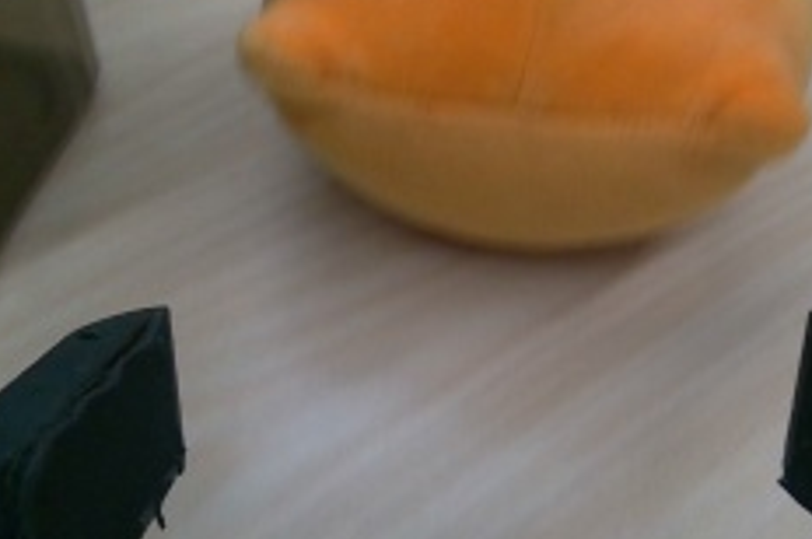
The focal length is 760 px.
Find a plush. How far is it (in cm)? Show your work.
Location: (526, 54)
Endpoints: (250, 71), (810, 71)
Span in the image = 810 - 250 = 560 px
Physical span ~ 11.4 cm
Distance from the camera = focal length * physical span / span in the image = 760 * 11.4 / 560 = 15.5 cm
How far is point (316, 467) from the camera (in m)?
0.17
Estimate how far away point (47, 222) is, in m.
0.20
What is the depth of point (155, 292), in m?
0.19
